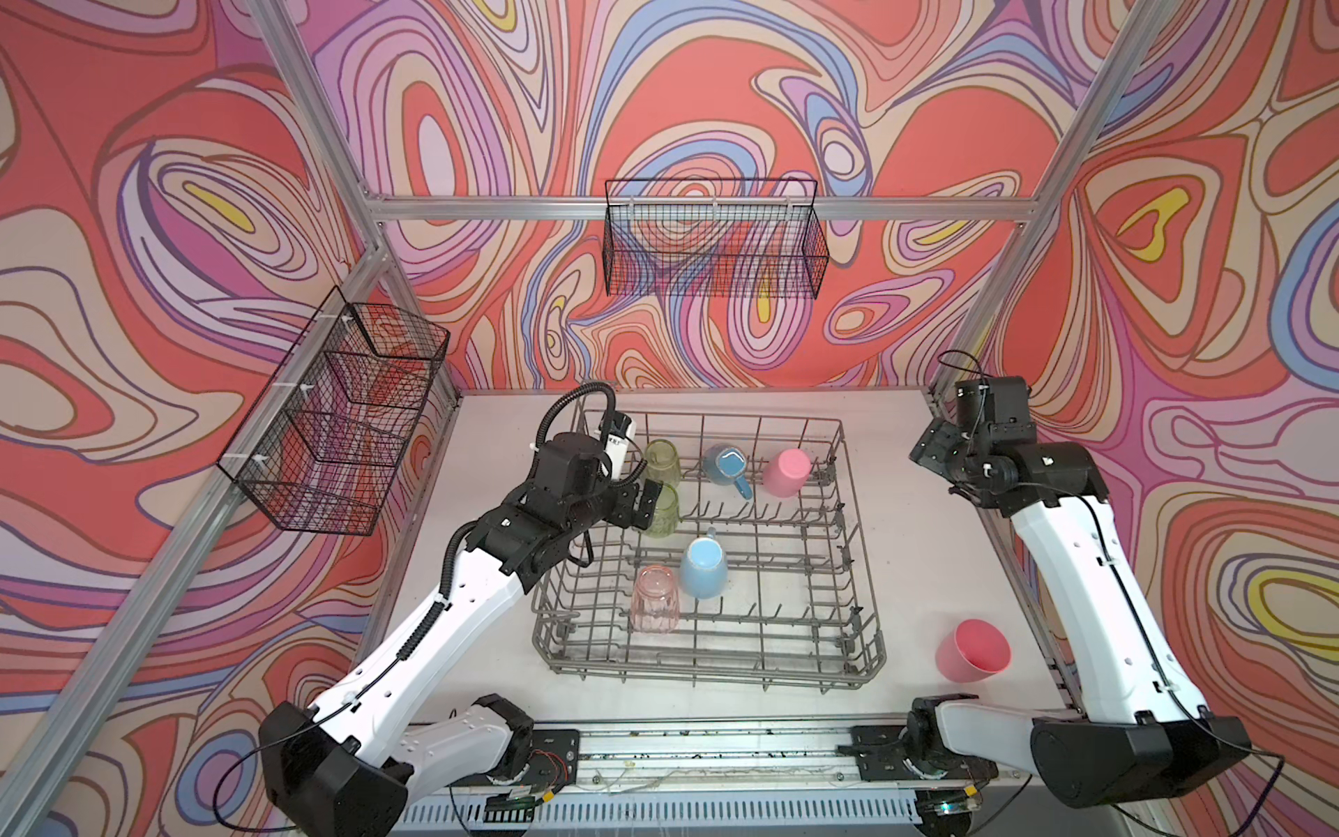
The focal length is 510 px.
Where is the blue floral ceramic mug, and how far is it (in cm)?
(722, 464), 89.8 cm
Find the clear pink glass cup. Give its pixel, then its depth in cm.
(655, 595), 78.4 cm
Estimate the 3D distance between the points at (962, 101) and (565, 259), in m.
0.74
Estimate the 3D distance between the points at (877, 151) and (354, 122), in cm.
87.1
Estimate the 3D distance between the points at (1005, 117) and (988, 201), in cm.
14.1
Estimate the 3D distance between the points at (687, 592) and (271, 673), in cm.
60.8
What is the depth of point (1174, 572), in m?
0.68
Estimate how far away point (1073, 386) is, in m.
0.86
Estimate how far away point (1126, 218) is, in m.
0.76
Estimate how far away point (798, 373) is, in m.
1.26
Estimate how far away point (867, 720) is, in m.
0.80
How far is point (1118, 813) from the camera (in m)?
0.71
